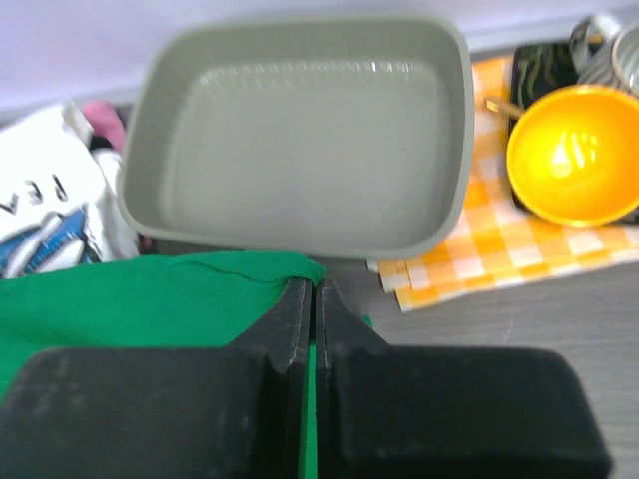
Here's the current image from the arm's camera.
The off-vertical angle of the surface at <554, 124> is 45 degrees.
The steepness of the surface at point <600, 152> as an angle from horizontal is 43 degrees.
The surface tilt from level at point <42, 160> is 27 degrees.
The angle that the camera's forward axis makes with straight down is 20 degrees.
